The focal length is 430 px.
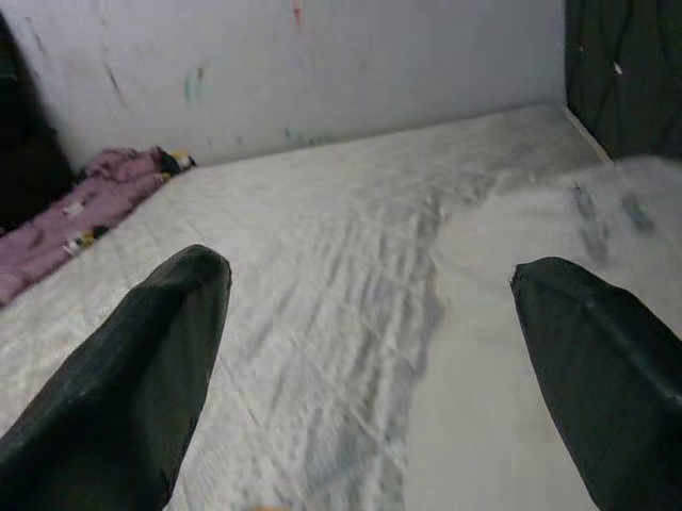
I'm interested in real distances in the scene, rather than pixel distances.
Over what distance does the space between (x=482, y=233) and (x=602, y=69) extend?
58.1cm

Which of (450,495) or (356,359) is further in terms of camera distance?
(356,359)

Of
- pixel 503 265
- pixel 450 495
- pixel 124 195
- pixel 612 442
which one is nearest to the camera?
pixel 612 442

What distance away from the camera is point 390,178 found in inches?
40.80

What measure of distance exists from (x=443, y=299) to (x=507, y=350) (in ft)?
0.407

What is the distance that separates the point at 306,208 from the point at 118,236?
56.9cm

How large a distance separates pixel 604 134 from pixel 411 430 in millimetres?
766

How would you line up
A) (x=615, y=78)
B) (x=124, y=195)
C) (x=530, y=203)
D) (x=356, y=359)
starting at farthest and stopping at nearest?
(x=124, y=195), (x=615, y=78), (x=356, y=359), (x=530, y=203)

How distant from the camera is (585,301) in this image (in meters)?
0.076

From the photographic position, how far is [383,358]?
0.551 metres

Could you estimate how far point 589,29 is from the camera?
2.856 feet

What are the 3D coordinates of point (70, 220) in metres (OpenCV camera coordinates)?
(-0.823, -0.097, 1.325)

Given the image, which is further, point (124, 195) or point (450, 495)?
point (124, 195)

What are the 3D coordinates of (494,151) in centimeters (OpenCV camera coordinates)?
(36.0, -23.4, 100.3)

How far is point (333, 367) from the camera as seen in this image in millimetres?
557

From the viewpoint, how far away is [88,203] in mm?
1420

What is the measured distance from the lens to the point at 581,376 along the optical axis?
0.076m

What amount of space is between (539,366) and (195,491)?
0.468 meters

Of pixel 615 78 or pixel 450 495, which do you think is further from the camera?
pixel 615 78

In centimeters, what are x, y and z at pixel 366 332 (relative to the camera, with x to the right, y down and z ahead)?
(3.6, 11.1, 59.9)

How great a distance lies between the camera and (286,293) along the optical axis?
2.393 ft

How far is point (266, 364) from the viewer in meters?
0.593

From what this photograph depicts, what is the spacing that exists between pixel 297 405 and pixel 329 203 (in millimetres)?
565
